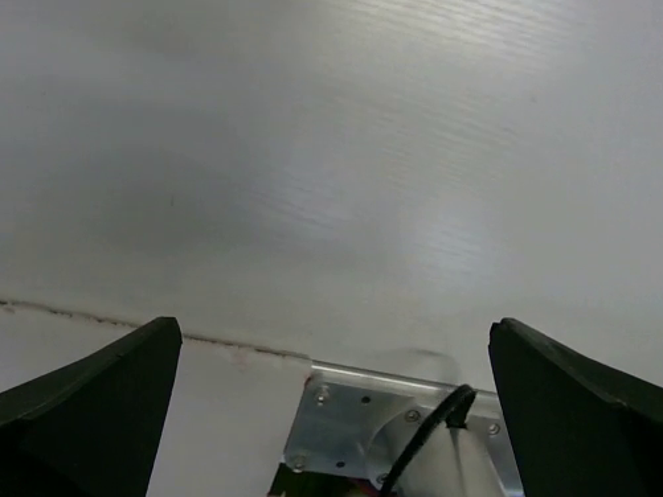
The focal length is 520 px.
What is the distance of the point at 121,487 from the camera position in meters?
0.110

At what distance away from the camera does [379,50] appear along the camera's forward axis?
252 mm

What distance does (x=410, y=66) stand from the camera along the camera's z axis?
256mm

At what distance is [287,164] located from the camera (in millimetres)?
274

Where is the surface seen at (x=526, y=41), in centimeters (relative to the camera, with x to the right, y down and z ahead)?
(9.6, -10.2, 25.4)

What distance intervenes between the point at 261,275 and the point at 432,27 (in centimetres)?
16.0

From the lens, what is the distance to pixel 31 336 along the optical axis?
0.304 metres

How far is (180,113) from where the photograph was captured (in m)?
0.259

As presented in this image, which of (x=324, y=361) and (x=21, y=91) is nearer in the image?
(x=21, y=91)

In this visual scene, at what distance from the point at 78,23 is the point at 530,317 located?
296 millimetres

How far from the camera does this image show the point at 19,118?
0.255 m

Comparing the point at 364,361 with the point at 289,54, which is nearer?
the point at 289,54

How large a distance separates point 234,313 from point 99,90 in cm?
14.1

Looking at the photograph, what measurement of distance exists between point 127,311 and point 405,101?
7.77 inches

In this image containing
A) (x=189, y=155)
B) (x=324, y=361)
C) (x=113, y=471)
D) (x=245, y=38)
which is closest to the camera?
(x=113, y=471)

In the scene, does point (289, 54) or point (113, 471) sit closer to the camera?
point (113, 471)

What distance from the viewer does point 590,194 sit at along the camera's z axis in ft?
0.959

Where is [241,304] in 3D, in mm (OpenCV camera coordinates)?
(-53, 33, 310)

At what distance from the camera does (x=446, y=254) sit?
0.997 ft

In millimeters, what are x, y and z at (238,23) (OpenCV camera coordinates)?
(-43, -105, 243)

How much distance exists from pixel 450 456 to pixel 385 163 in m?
0.181

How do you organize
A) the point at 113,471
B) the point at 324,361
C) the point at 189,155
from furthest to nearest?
the point at 324,361, the point at 189,155, the point at 113,471

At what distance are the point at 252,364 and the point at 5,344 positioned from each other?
0.143m
